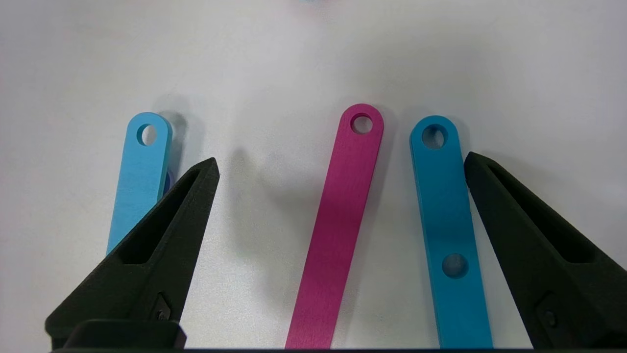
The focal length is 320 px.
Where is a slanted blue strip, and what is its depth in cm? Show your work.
Pixel: (438, 163)
Endpoints: (424, 237), (473, 230)
Apparent size = √((473 - 424)² + (237 - 230)²) = 49 px
Real size ≈ 1.9 cm
Distance from the camera = focal length × real size / apparent size = 320 × 1.9 / 49 = 12.4 cm
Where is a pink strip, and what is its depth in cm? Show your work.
Pixel: (355, 147)
Endpoints: (315, 223), (358, 234)
Apparent size = √((358 - 315)² + (234 - 223)²) = 44 px
Real size ≈ 1.8 cm
Distance from the camera = focal length × real size / apparent size = 320 × 1.8 / 44 = 13.1 cm
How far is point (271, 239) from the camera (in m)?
0.140
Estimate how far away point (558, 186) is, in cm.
12.5
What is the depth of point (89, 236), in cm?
15.3
